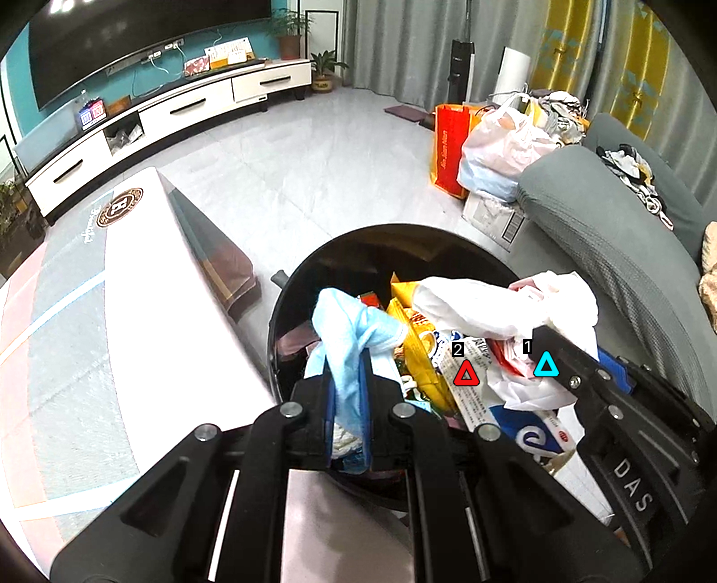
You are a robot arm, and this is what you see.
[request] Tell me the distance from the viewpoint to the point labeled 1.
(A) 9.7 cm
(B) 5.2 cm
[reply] A
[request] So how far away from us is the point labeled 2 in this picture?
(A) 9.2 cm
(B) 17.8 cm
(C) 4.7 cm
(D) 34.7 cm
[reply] B
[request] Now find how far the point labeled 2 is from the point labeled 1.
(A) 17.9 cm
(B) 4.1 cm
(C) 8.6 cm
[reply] C
